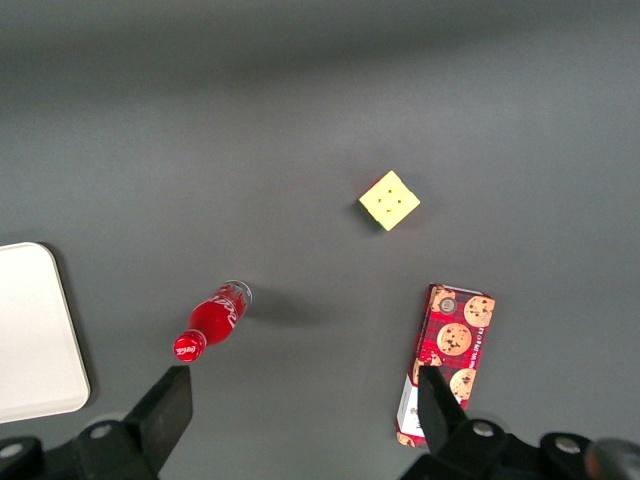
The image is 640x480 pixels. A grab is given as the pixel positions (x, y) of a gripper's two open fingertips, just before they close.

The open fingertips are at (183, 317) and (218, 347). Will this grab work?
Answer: Yes

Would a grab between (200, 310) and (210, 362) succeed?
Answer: Yes

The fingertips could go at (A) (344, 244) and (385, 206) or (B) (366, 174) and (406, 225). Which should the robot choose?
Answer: B

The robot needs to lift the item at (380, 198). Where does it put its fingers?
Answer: [[364, 219], [407, 181]]

